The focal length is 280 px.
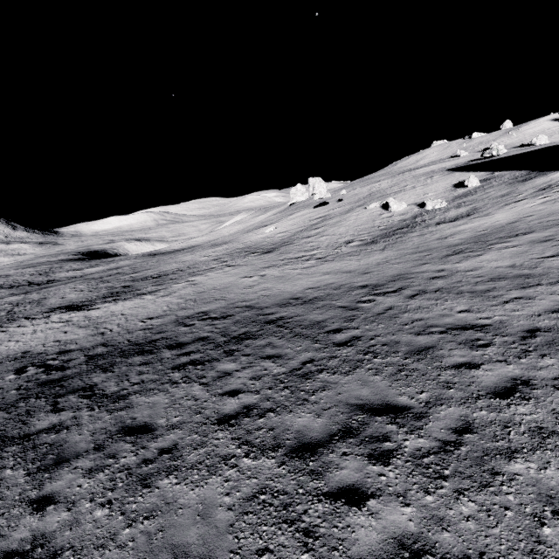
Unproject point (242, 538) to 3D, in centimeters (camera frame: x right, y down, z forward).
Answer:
(-53, 369, 398)

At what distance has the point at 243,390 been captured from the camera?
7.61 meters

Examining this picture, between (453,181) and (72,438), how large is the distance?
38.0 meters

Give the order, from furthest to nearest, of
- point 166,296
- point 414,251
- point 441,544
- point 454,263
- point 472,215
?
point 166,296 → point 472,215 → point 414,251 → point 454,263 → point 441,544

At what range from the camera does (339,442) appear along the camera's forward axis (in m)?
5.23

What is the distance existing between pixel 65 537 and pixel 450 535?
5.83 m

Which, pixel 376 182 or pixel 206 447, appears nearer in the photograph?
pixel 206 447

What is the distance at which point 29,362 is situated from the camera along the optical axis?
14.1 m

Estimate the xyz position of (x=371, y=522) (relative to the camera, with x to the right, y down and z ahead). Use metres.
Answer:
(1.26, 3.32, 3.81)

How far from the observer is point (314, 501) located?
4262mm

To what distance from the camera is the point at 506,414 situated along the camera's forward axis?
4949mm

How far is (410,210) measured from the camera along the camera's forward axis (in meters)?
27.7

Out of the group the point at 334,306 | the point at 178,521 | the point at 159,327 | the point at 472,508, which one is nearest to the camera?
the point at 472,508

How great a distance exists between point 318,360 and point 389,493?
4.19m

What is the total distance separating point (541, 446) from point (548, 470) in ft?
1.37

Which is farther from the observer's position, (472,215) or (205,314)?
(472,215)

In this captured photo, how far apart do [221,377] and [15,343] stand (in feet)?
59.1

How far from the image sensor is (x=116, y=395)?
29.3 ft

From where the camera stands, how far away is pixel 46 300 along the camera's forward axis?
3384 centimetres

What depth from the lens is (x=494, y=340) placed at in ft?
23.2

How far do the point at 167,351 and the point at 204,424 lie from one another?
19.2 feet

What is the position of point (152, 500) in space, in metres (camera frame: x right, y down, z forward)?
(-2.23, 3.89, 4.91)

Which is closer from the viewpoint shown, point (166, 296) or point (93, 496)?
point (93, 496)
